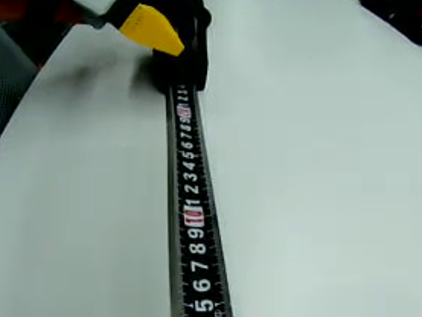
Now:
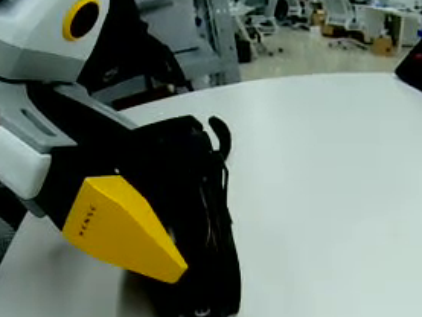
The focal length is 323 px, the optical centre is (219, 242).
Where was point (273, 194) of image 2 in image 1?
[236, 47]
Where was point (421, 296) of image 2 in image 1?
[325, 101]
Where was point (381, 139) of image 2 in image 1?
[325, 32]
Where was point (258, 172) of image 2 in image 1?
[228, 37]
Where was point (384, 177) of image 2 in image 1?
[318, 49]
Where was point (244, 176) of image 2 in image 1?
[218, 37]
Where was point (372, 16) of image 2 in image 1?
out of view
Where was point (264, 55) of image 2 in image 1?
out of view
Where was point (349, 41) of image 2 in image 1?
out of view
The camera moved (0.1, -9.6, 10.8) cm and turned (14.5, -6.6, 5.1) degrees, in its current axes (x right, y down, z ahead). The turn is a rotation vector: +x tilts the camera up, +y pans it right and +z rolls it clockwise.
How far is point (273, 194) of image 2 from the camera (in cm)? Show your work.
Match in image 1: (236, 47)
Lens distortion: too large to triangulate
Estimated depth ≈ 23.4 cm
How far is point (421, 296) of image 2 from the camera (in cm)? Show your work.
Match in image 1: (325, 101)
Lens distortion: too large to triangulate
Estimated depth ≈ 15.2 cm
